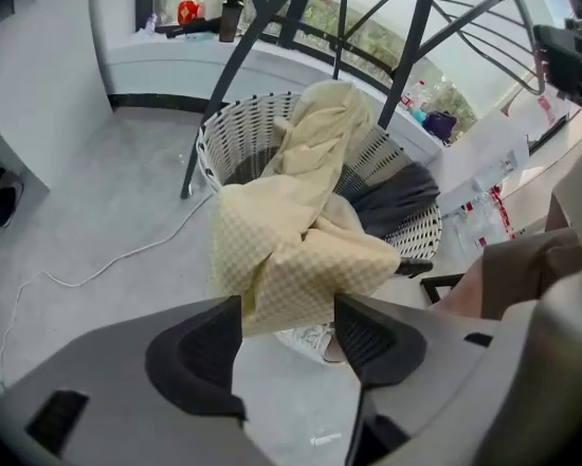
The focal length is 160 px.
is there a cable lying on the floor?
Yes, a thin white one.
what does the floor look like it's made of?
It looks like smooth grey concrete or a similar hard surface.
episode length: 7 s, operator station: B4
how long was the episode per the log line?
7 s
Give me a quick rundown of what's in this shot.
A two-fingered gripper is at a pale yellow checked cloth draped over a white woven basket that also holds dark fabric, with a thin white cable on the grey floor and items on a curved window ledge behind.
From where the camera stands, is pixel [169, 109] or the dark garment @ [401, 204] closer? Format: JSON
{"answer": "dark garment @ [401, 204]"}
